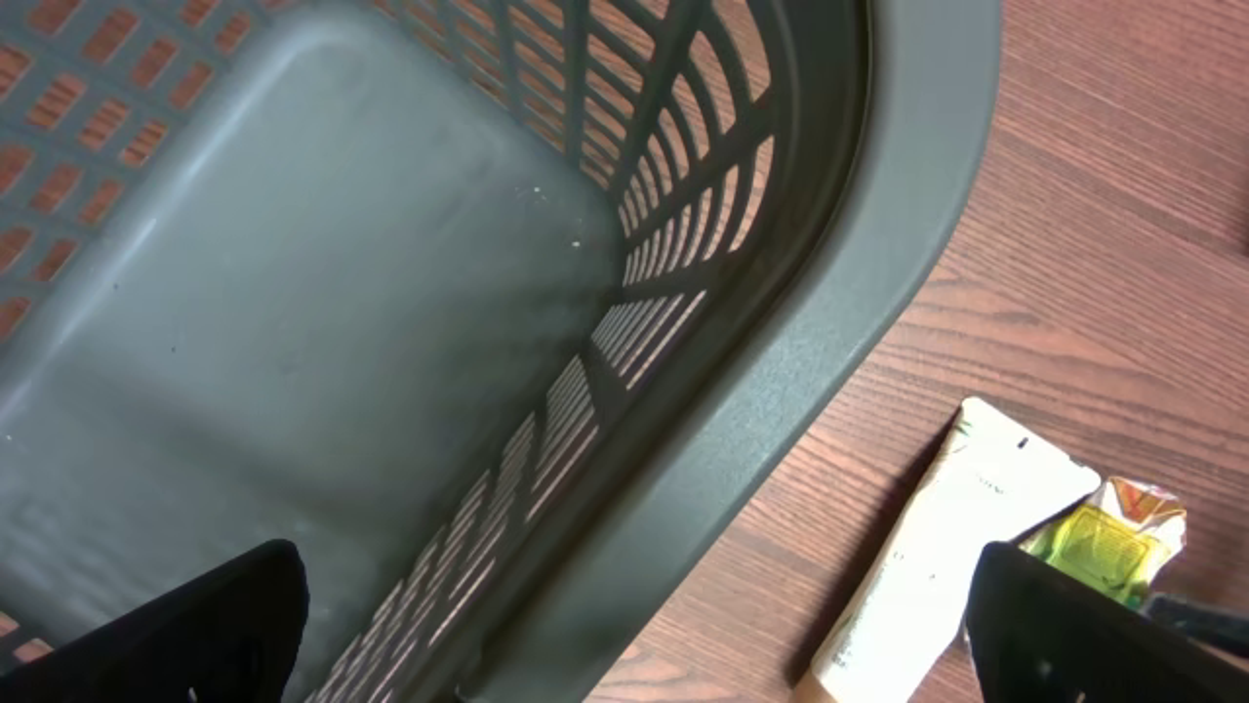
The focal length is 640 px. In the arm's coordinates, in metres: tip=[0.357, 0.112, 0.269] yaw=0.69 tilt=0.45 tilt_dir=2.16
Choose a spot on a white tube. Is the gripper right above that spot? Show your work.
White tube: pixel (937, 547)
Spot straight below the gripper: (622, 577)
Error right in the picture: about 0.192 m
Error up in the picture: about -0.078 m (as if seen from straight overhead; perspective puts the point's pixel above the landing spot)
Picture right, in the arm's axes = (cos(yaw), sin(yaw)) = (cos(0.69), sin(0.69)) = (0.771, 0.637)
Picture up, in the arm's axes = (-sin(yaw), cos(yaw)) = (-0.637, 0.771)
Move = error right * picture right + error up * picture up = 0.192 * (0.771, 0.637) + (-0.078) * (-0.637, 0.771) = (0.198, 0.062) m
New position = tip + move = (0.357, 0.112) + (0.198, 0.062) = (0.555, 0.174) m
Distance to move = sqrt(0.198^2 + 0.062^2) = 0.207 m
Lined up (within 0.02 m)? 0.207 >= 0.02, so no
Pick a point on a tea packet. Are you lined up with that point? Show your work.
Tea packet: pixel (1121, 547)
Spot straight below the gripper: (622, 577)
Error right in the picture: about 0.294 m
Error up in the picture: about -0.077 m (as if seen from straight overhead; perspective puts the point's pixel above the landing spot)
Picture right, in the arm's axes = (cos(yaw), sin(yaw)) = (cos(0.69), sin(0.69)) = (0.771, 0.637)
Picture up, in the arm's axes = (-sin(yaw), cos(yaw)) = (-0.637, 0.771)
Move = error right * picture right + error up * picture up = 0.294 * (0.771, 0.637) + (-0.077) * (-0.637, 0.771) = (0.276, 0.128) m
New position = tip + move = (0.357, 0.112) + (0.276, 0.128) = (0.633, 0.240) m
Distance to move = sqrt(0.276^2 + 0.128^2) = 0.304 m
Lined up (within 0.02 m)? 0.304 >= 0.02, so no
